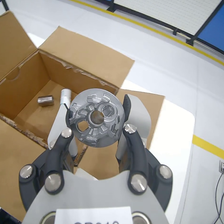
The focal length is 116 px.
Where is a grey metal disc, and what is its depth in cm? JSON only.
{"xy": [95, 126], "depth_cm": 10.6}
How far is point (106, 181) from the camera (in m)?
0.061
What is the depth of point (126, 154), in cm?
8.3
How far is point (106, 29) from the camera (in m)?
1.778
